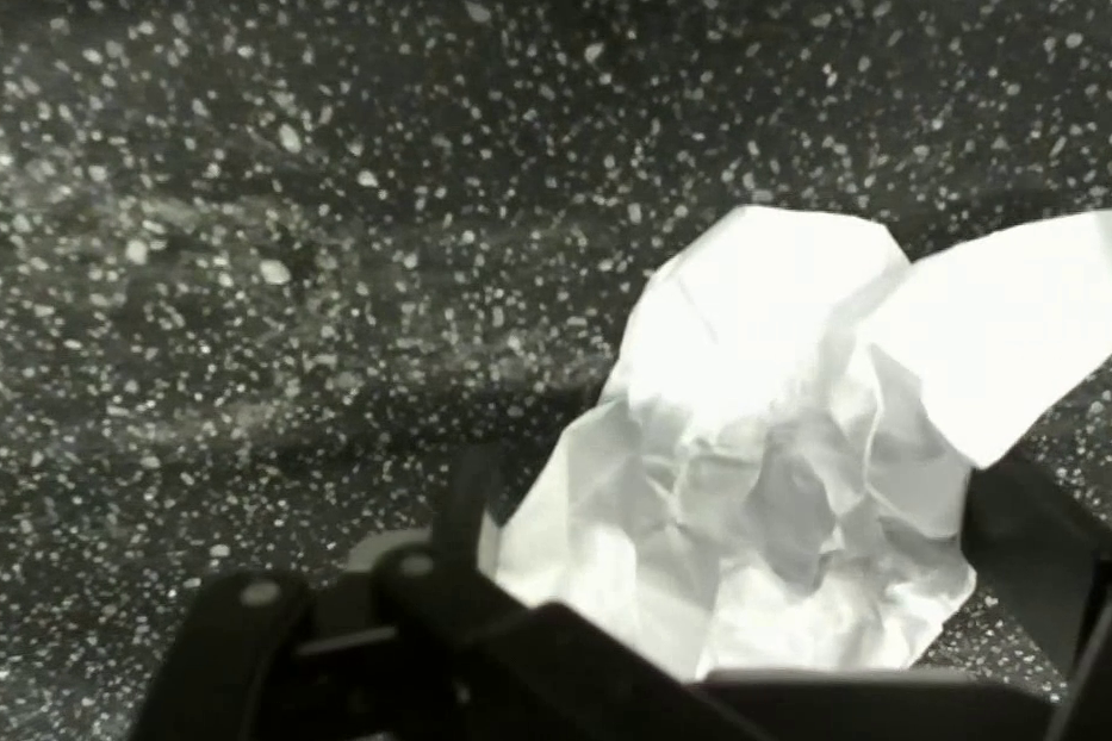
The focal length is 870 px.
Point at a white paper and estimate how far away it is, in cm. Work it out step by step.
Pixel: (838, 372)
Edge pixels: (687, 249), (969, 469)
Span in pixels = √((969 − 687)² + (469 − 249)²) = 358 px
Real span ≈ 6.3 cm
Distance = focal length × real span ÷ span in pixels = 870 × 6.3 ÷ 358 = 15.3 cm
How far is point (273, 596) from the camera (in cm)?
10.4
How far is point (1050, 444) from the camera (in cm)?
18.9
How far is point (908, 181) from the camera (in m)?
0.157
